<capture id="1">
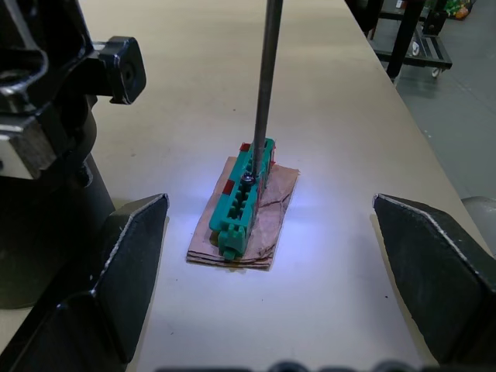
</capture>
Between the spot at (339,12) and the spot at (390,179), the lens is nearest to the spot at (390,179).
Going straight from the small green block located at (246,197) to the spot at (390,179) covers 6.3 cm.
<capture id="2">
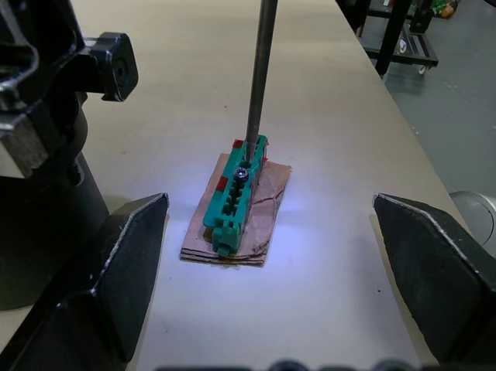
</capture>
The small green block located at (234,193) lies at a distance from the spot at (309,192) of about 3.2 cm.
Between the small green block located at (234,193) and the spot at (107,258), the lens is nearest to the spot at (107,258).
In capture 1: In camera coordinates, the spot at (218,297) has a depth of 8.8 cm.
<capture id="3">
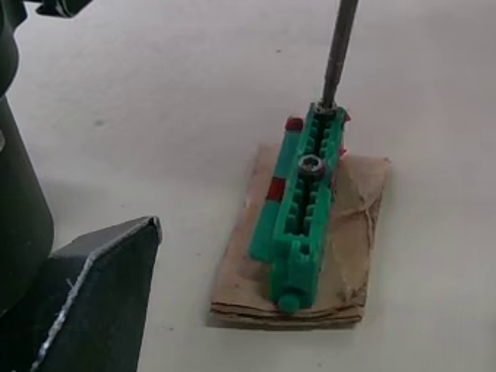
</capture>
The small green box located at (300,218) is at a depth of 10.4 cm.
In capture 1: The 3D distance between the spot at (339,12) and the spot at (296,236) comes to 26.2 cm.
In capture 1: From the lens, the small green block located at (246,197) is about 10.0 cm away.
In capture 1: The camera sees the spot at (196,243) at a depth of 9.8 cm.
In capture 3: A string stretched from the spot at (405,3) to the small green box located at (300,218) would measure 11.2 cm.
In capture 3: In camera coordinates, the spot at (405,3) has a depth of 18.4 cm.
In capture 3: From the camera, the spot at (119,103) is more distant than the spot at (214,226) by 3.3 cm.
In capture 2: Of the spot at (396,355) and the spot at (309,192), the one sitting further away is the spot at (309,192).
